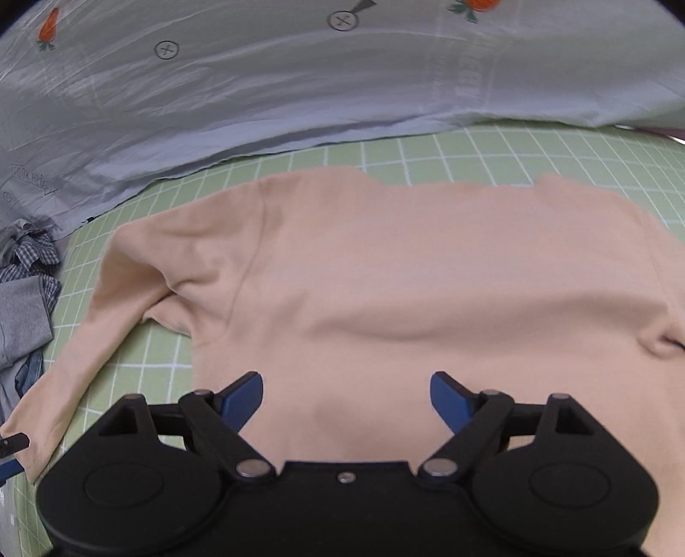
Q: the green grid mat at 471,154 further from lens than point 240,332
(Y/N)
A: Y
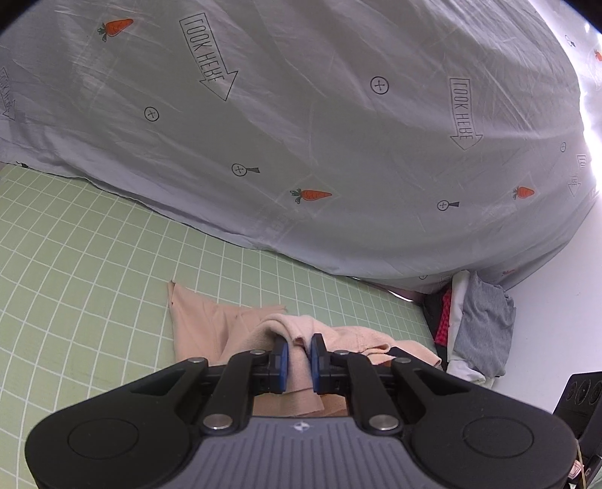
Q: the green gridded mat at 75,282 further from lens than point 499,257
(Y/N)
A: N
